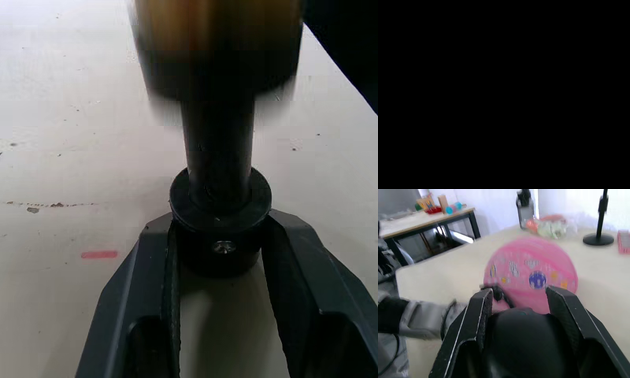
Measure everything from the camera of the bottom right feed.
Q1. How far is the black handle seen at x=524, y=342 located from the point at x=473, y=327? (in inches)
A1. 0.8 in.

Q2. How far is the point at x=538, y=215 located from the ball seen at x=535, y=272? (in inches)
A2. 33.0 in.

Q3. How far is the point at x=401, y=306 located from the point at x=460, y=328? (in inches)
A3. 10.0 in.

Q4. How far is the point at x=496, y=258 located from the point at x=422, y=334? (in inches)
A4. 6.8 in.

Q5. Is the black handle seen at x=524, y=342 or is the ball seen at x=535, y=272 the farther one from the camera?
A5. The ball.

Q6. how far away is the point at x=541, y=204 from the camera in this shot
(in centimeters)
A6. 90.7 cm.

